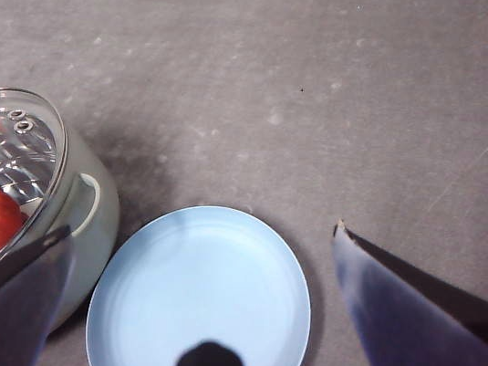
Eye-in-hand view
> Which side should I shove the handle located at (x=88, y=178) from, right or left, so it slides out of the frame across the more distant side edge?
left
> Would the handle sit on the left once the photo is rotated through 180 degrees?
no
